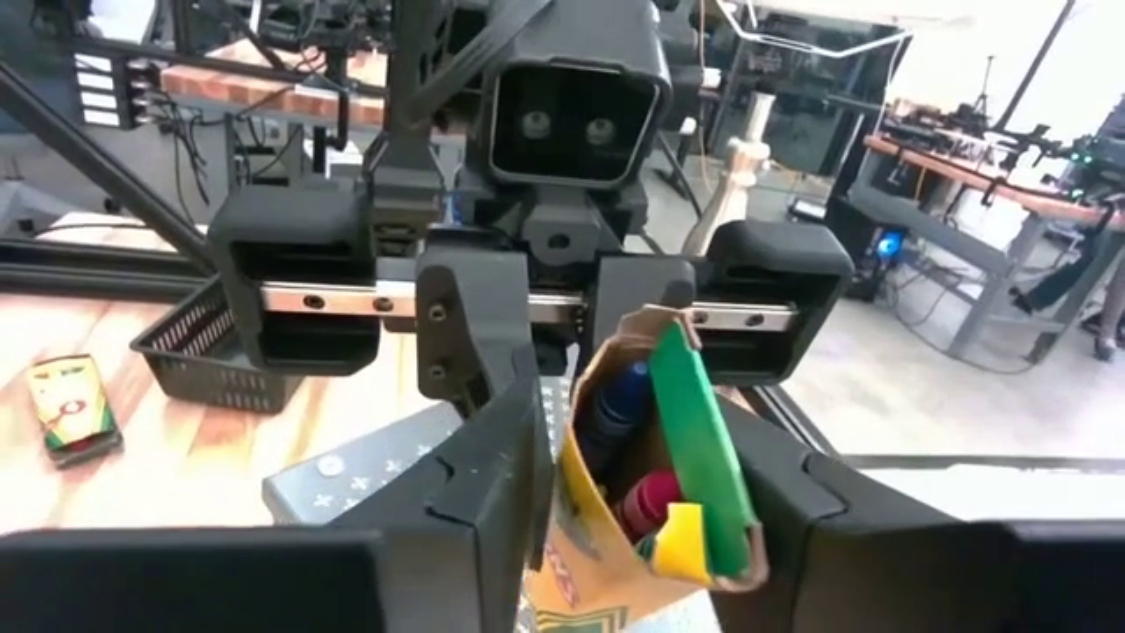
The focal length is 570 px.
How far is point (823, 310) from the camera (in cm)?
18.7
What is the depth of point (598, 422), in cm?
9.8
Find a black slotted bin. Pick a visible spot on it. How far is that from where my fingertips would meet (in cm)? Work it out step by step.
Where the fingertips would meet: at (615, 410), depth ≈ 10.9 cm
Black slotted bin: at (217, 377), depth ≈ 41.7 cm
Ahead = object depth - fingertip depth = 41.7 - 10.9 = 30.8 cm
Right of the fingertips ≈ -26.3 cm
Down from the fingertips ≈ 2.9 cm
Straight-line distance = sqrt(ahead^2 + right^2 + down^2) = sqrt(30.8^2 + (-26.3)^2 + 2.9^2) = 40.6 cm
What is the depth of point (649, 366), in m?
0.09
